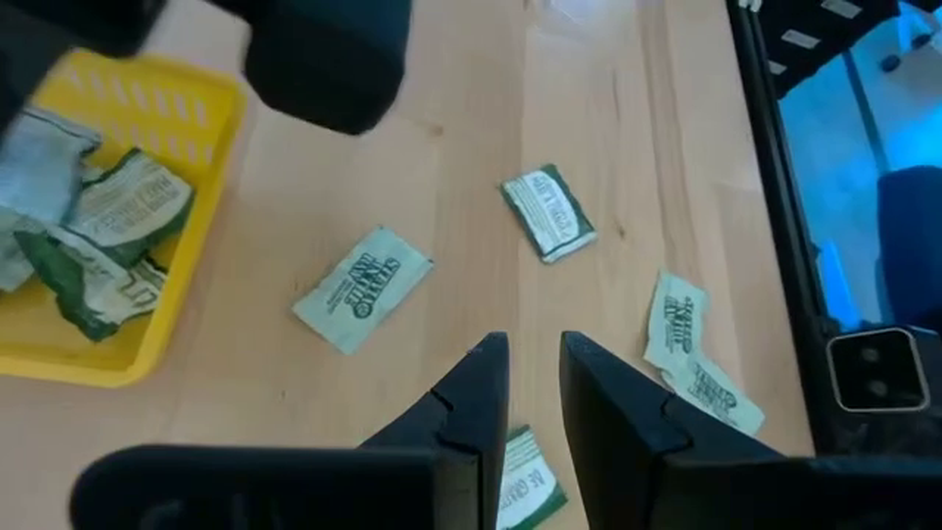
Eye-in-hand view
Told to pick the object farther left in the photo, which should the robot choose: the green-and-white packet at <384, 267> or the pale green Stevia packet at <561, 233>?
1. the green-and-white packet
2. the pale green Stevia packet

1

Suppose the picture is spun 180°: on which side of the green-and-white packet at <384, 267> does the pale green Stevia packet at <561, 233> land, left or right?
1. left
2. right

1

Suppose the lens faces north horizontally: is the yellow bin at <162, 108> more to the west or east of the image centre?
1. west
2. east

1

